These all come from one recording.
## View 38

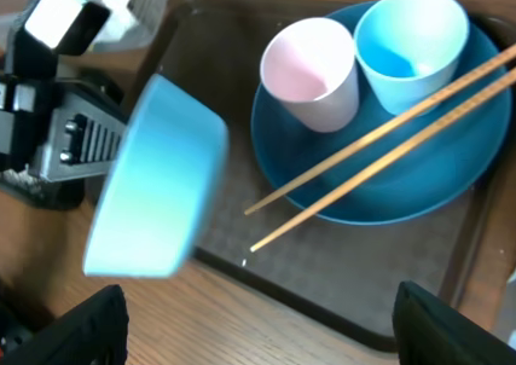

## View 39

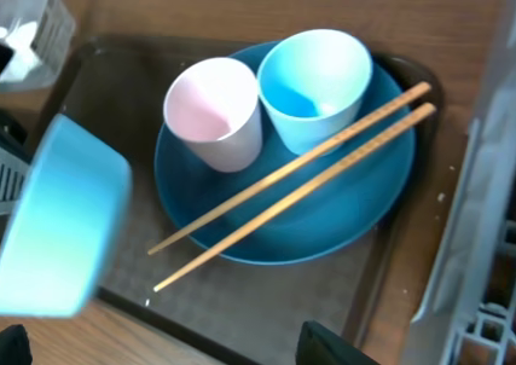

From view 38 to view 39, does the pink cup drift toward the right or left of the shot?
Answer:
left
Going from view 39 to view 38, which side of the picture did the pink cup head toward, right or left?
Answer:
right
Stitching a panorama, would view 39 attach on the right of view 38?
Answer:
yes
